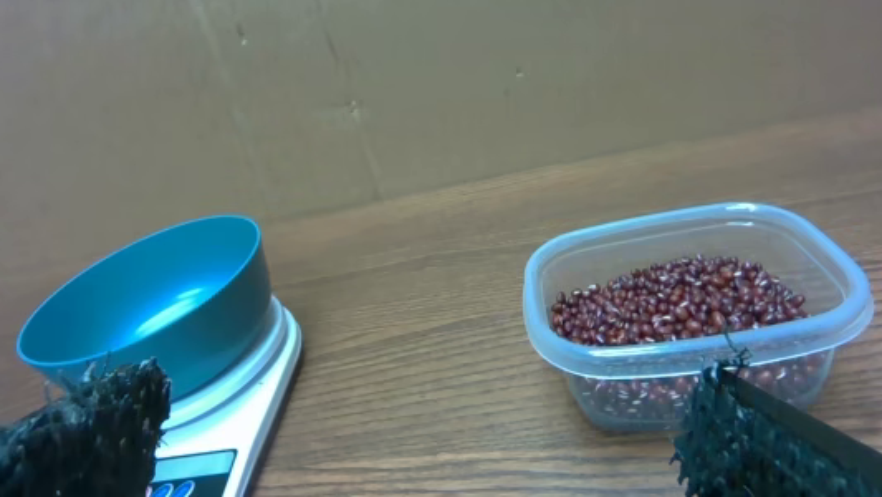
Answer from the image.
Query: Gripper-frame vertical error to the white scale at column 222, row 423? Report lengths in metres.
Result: 0.206 down
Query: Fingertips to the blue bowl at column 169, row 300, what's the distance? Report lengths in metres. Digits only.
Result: 0.418
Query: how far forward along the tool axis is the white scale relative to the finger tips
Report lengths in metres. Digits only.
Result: 0.181
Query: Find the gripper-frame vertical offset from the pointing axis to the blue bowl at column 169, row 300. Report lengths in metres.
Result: 0.194 down
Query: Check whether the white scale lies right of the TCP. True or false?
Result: false
